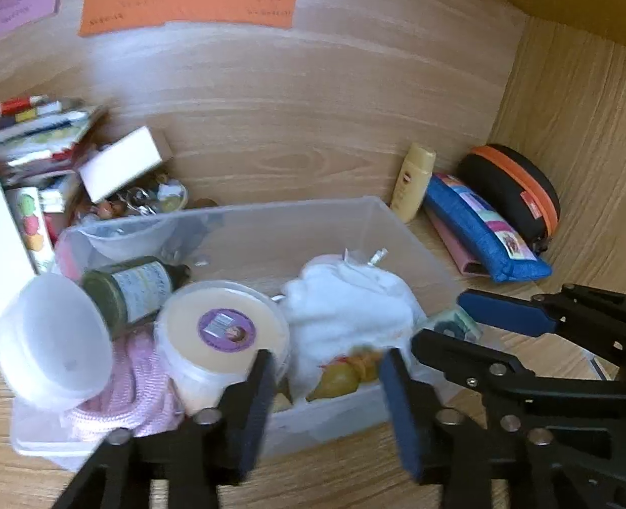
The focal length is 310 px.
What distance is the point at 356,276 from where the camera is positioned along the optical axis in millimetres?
174

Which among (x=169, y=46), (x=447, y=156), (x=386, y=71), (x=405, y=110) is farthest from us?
(x=447, y=156)

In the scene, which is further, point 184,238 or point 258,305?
point 184,238

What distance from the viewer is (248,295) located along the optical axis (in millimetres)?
165

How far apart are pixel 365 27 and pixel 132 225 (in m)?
0.29

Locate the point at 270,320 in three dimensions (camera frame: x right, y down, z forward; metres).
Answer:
(-0.022, 0.034, 0.157)

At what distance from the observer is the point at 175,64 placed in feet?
0.76

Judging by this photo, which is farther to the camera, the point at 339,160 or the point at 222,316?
the point at 339,160

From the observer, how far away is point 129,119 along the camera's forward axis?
0.25 m

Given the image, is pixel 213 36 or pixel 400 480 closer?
pixel 400 480

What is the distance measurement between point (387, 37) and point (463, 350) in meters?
0.32

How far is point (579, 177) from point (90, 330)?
475mm

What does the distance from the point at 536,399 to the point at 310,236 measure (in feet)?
0.69

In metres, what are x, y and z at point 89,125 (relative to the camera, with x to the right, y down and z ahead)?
(-0.175, -0.104, 0.181)

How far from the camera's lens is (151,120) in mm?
258

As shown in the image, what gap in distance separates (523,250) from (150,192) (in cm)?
38.7

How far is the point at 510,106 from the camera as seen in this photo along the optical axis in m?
0.35

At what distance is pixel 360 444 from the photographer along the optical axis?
168 millimetres

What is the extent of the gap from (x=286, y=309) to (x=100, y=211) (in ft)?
0.59

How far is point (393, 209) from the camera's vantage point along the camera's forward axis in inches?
15.64

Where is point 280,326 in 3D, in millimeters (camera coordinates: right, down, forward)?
(-17, 37, 156)

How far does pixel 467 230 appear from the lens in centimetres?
31.0

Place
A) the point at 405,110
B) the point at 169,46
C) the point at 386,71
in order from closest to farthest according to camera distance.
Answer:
1. the point at 169,46
2. the point at 386,71
3. the point at 405,110
